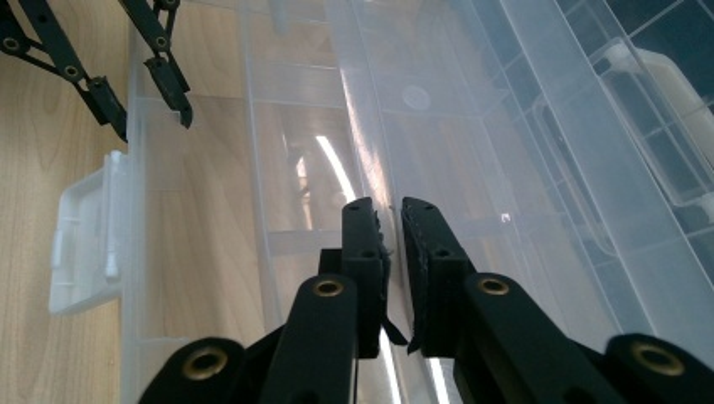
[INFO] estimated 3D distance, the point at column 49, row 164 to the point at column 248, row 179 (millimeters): 133
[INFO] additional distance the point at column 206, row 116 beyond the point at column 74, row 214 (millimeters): 116
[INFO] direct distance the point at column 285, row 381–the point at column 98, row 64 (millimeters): 348
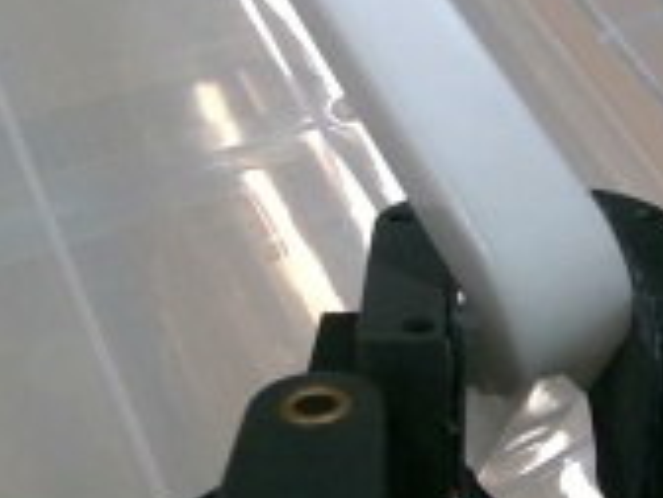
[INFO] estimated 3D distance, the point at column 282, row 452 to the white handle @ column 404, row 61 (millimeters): 48
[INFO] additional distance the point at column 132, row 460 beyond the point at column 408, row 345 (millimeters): 176
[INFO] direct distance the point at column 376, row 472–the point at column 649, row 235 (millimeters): 45
